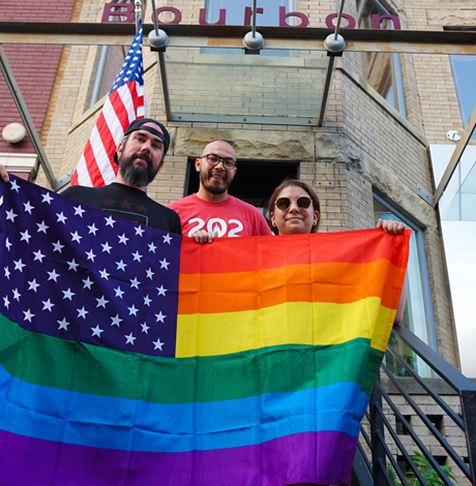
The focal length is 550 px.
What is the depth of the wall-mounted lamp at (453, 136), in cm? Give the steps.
Endpoints: (446, 135), (461, 135)
Actual span ≈ 24.9 cm
Span in the image = 461 - 446 = 15 px
Distance from the camera = focal length * actual span / span in the image = 550 * 24.9 / 15 = 913.0 cm
